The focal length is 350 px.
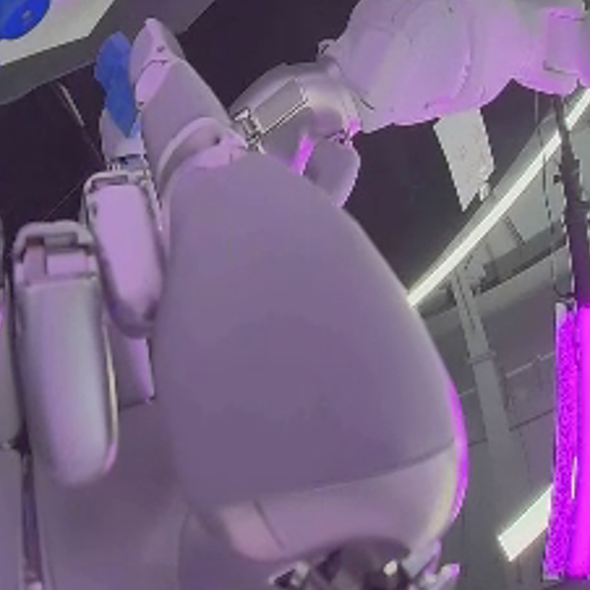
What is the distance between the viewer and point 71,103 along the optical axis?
0.780 meters

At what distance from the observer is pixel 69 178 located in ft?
2.563

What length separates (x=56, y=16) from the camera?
0.190 m

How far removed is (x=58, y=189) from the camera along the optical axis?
2.460 feet

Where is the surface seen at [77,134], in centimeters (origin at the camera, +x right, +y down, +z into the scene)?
(-61.7, -34.8, 81.7)

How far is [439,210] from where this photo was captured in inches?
46.35

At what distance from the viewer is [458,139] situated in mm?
1099

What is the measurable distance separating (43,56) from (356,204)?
0.947m

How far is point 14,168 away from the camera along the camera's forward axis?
0.621 meters

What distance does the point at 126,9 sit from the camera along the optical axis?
0.297 metres

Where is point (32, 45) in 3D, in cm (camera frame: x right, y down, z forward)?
(-21.1, -15.5, 19.7)

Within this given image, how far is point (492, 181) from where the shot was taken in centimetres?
123.9

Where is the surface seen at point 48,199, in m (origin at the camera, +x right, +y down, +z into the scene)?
(-0.613, -0.167, 0.717)
